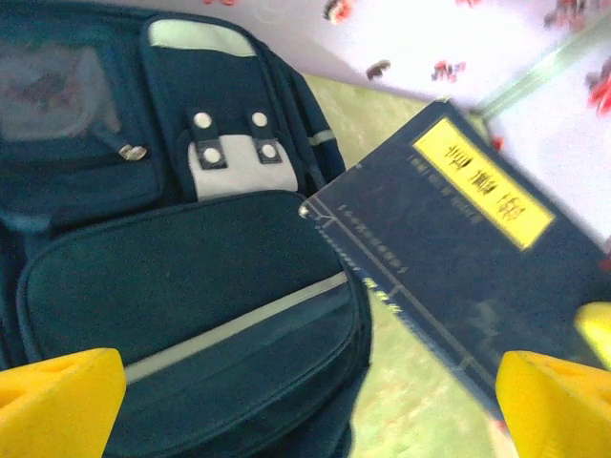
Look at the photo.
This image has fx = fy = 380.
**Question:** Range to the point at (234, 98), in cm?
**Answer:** 36.2 cm

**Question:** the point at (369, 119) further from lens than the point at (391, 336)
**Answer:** Yes

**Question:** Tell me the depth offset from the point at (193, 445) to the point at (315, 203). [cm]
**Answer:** -3.6 cm

